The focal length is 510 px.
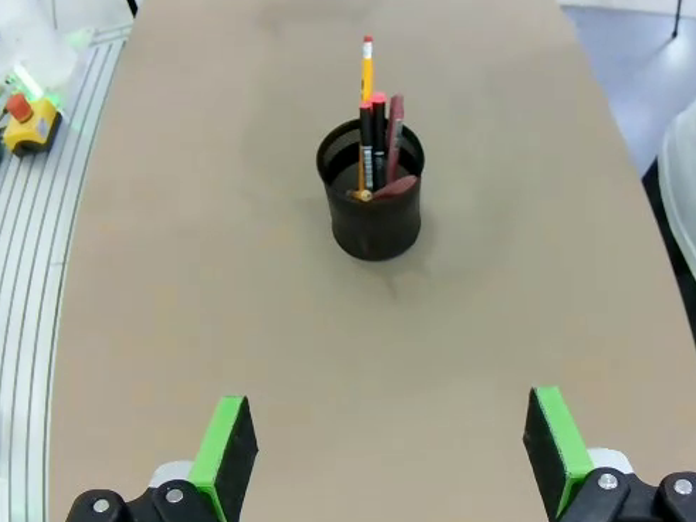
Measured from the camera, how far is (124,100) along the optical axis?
58.7 centimetres

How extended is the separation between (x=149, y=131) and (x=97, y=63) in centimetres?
42.6

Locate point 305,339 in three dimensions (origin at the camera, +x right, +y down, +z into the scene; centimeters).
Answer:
(-3.6, 6.6, 43.2)

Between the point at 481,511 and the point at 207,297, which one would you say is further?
the point at 207,297

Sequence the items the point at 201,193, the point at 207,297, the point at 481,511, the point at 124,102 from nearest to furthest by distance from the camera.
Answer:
the point at 481,511, the point at 207,297, the point at 201,193, the point at 124,102

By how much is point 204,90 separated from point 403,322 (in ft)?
1.20

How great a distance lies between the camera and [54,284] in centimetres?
63.5

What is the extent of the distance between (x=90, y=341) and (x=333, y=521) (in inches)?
10.98

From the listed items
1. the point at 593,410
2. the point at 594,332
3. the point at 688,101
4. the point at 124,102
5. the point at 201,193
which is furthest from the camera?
the point at 688,101

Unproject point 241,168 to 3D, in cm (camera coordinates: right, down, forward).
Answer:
(-11.0, -9.5, 51.9)

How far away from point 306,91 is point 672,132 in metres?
0.47

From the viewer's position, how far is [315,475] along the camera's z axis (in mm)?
381

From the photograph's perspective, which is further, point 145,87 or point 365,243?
point 145,87

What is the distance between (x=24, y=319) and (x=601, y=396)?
0.70 m

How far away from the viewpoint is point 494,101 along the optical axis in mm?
529

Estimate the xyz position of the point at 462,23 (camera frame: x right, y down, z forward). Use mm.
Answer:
(142, -300, 592)

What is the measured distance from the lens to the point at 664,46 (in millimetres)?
1850

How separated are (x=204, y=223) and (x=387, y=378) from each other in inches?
9.14

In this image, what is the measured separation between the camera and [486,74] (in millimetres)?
549

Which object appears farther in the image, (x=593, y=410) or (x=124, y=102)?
(x=124, y=102)

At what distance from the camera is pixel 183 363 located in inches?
17.01

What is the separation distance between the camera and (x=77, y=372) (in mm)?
436

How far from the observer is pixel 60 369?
1.439 feet
